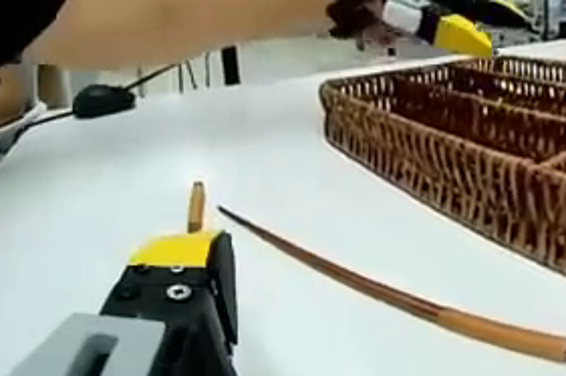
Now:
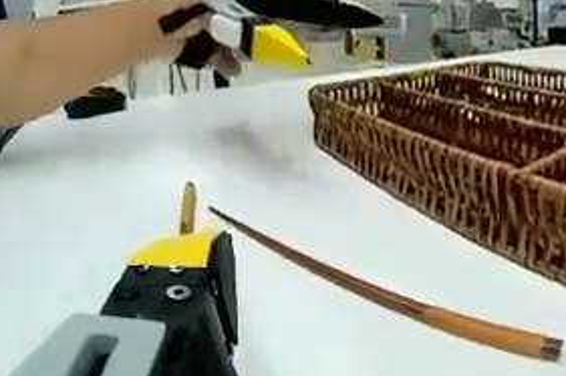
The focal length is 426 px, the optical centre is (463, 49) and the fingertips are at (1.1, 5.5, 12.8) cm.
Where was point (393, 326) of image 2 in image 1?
[405, 327]
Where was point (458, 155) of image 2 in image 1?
[474, 151]
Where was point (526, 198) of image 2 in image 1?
[547, 193]
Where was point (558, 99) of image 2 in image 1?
out of view
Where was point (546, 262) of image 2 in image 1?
out of view
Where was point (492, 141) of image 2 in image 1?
[508, 136]
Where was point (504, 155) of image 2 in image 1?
[521, 151]
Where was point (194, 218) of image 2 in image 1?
[202, 217]
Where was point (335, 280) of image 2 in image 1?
[345, 281]
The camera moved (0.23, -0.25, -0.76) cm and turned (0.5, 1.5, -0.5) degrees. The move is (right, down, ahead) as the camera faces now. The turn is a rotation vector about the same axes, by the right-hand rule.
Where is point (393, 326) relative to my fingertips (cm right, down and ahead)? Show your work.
Same point in image 1: (405, 327)
Lens distortion: too large to triangulate
Depth: about 15.6 cm
Right of the camera: about -3.1 cm
Down from the camera: about 12.2 cm
Offset = (right, down, depth) - fingertips = (-3.1, 12.2, 15.6) - (1.1, 5.5, 12.8) = (-4.2, 6.7, 2.8) cm
Would the fingertips close on that exact spot? no
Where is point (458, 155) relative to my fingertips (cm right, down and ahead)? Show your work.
Same point in image 1: (474, 151)
Lens distortion: small
Corrected for the turn = (474, 151) rotated by (-0.5, -1.5, 0.5) degrees = (462, 155)
Disparity in x = 462 - 458 = 4 px, too small to triangulate
Depth: about 22.7 cm
Right of the camera: about -0.3 cm
Down from the camera: about 5.8 cm
Offset = (right, down, depth) - fingertips = (-0.3, 5.8, 22.7) - (1.1, 5.5, 12.8) = (-1.4, 0.3, 9.9) cm
Would the fingertips close on that exact spot? no
